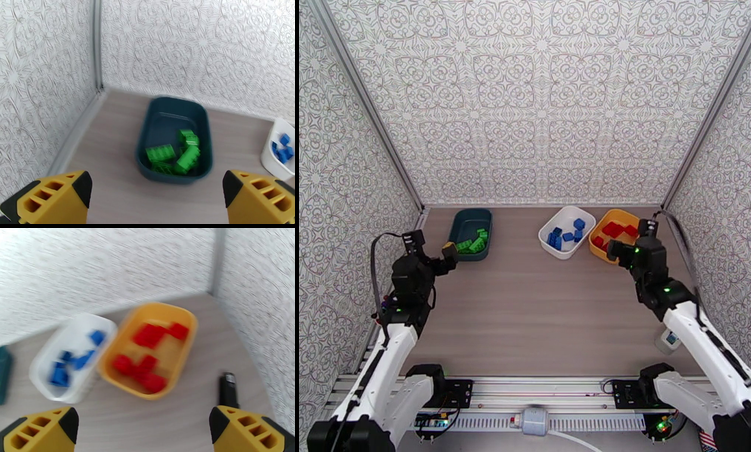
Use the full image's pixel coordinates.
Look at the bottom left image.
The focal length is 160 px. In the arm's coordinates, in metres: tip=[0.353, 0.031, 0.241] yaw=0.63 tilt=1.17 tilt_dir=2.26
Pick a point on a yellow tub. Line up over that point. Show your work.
Yellow tub: pixel (190, 327)
Where the gripper would land: (162, 438)
Offset right in the picture ≈ 0.087 m
Offset up in the picture ≈ 0.257 m
Picture right, in the arm's axes = (cos(yaw), sin(yaw)) = (cos(0.63), sin(0.63)) = (0.808, 0.589)
Picture up, in the arm's axes = (-sin(yaw), cos(yaw)) = (-0.589, 0.808)
Move = offset right * picture right + offset up * picture up = 0.087 * (0.808, 0.589) + 0.257 * (-0.589, 0.808) = (-0.081, 0.259) m
Target = tip + move = (0.353, 0.031) + (-0.081, 0.259) = (0.272, 0.290) m
Length of the move = sqrt((-0.081)^2 + 0.259^2) = 0.271 m
Already lined up (within 0.02 m)? 0.271 >= 0.02, so no
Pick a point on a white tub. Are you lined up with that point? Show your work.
White tub: pixel (82, 319)
Where the gripper would land: (162, 438)
Offset right in the picture ≈ -0.209 m
Offset up in the picture ≈ 0.304 m
Picture right, in the arm's axes = (cos(yaw), sin(yaw)) = (cos(0.63), sin(0.63)) = (0.808, 0.589)
Picture up, in the arm's axes = (-sin(yaw), cos(yaw)) = (-0.589, 0.808)
Move = offset right * picture right + offset up * picture up = -0.209 * (0.808, 0.589) + 0.304 * (-0.589, 0.808) = (-0.348, 0.123) m
Target = tip + move = (0.353, 0.031) + (-0.348, 0.123) = (0.005, 0.154) m
Length of the move = sqrt((-0.348)^2 + 0.123^2) = 0.369 m
Lined up (within 0.02 m)? 0.369 >= 0.02, so no
